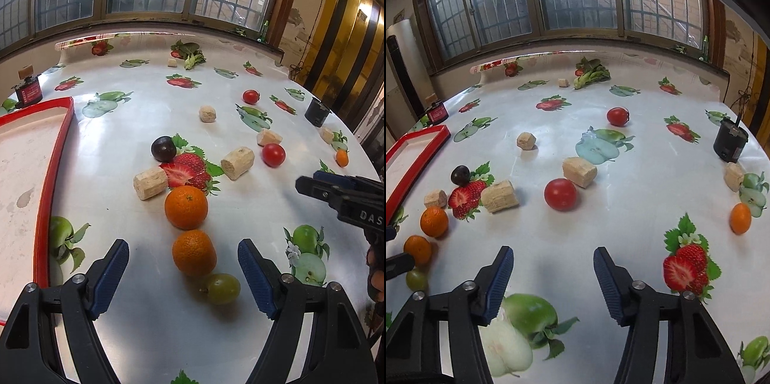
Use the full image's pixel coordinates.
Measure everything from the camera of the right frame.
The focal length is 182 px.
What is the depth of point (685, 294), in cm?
6.1
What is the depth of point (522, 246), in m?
0.17
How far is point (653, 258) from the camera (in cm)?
14.3
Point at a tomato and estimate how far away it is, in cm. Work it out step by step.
Pixel: (560, 194)
Edge pixels: (544, 194), (578, 194)
Span in the image = 578 - 544 = 34 px
Actual span ~ 3.4 cm
Distance = focal length * actual span / span in the image = 182 * 3.4 / 34 = 18.2 cm
